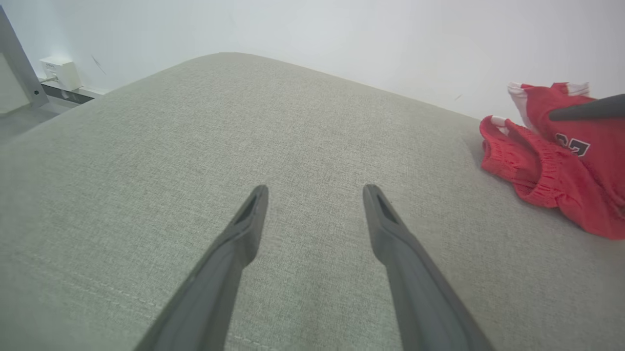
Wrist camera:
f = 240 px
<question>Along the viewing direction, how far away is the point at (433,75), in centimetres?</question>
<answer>It's 55.2 centimetres away.</answer>
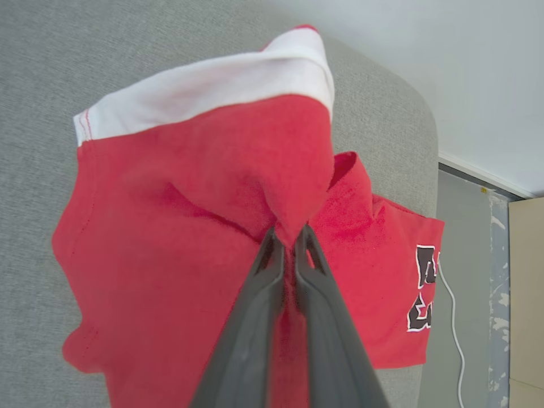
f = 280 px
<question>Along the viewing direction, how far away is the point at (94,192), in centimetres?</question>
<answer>It's 18.5 centimetres away.</answer>
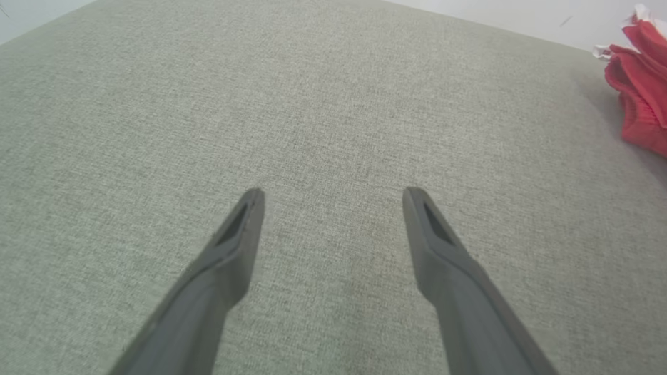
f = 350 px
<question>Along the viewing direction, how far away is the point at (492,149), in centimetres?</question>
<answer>It's 21.6 centimetres away.</answer>
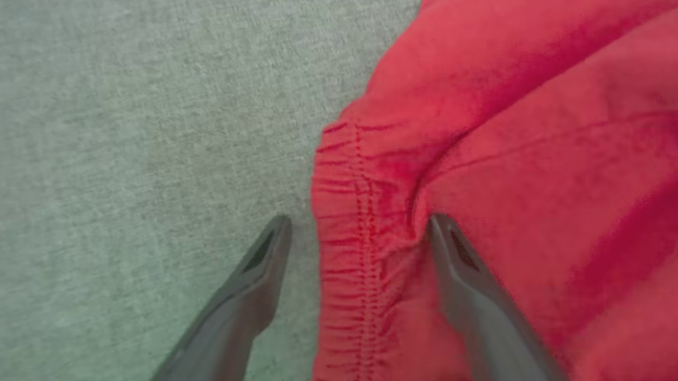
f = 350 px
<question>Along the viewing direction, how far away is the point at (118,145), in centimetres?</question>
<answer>It's 10.2 centimetres away.</answer>
